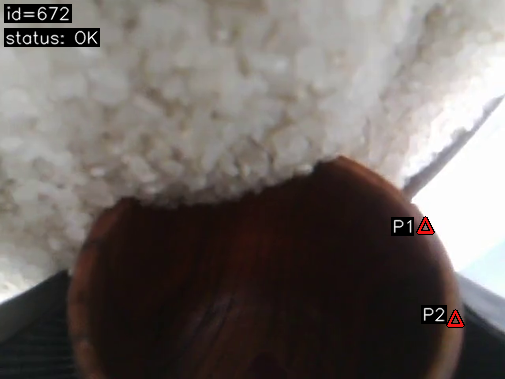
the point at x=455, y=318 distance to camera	7.1 cm
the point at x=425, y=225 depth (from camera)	8.3 cm
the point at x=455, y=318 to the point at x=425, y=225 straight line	1.9 cm
